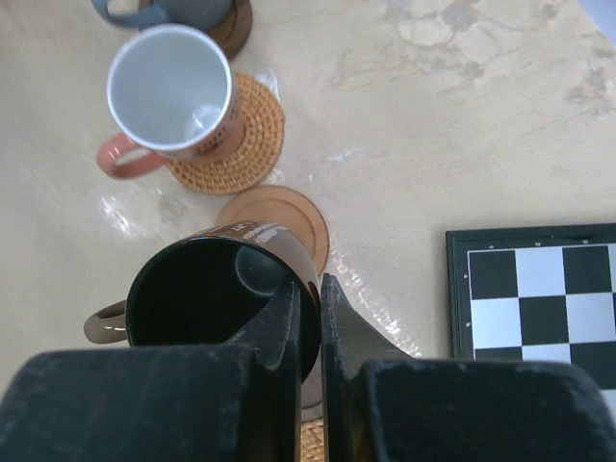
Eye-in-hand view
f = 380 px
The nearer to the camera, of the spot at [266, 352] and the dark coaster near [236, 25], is the spot at [266, 352].
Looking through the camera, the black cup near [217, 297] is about 0.169 metres away.
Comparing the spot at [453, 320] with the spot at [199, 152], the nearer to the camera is the spot at [199, 152].
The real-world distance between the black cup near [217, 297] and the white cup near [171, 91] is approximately 0.154 metres.
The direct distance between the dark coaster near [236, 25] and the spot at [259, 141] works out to 0.094 metres.
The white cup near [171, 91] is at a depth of 0.247 metres.
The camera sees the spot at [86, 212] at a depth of 0.294 metres.
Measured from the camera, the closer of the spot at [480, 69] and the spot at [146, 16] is the spot at [146, 16].
